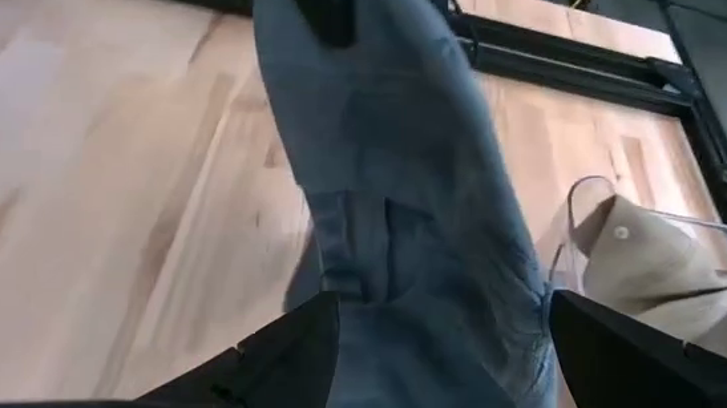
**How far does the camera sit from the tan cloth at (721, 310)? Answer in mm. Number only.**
260

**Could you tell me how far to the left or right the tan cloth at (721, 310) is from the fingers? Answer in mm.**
right by 178

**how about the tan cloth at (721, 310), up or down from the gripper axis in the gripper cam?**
down

